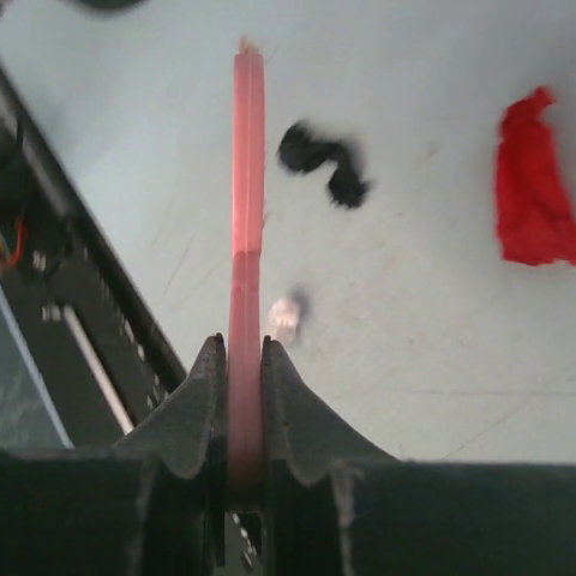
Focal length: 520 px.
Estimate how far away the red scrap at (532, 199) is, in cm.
34.5
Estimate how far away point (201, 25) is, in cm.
48.2
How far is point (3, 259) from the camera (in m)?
0.56
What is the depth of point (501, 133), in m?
0.34
